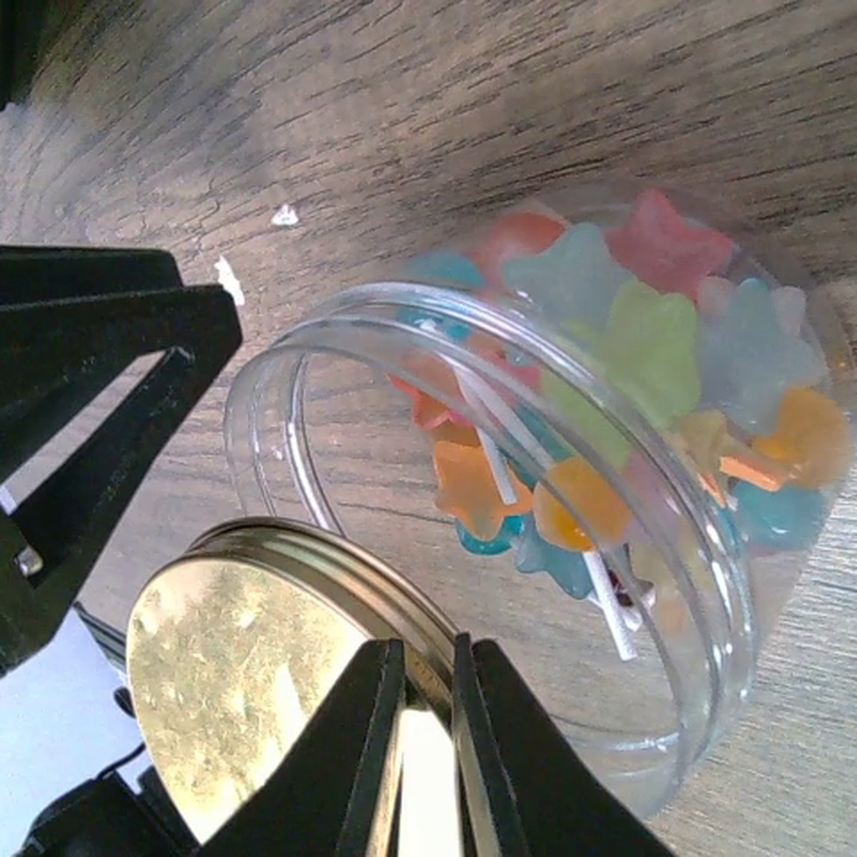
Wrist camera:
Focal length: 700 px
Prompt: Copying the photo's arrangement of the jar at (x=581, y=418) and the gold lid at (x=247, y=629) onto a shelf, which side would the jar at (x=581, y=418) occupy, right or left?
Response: right

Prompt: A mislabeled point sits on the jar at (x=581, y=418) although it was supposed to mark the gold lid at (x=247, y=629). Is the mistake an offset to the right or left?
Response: right

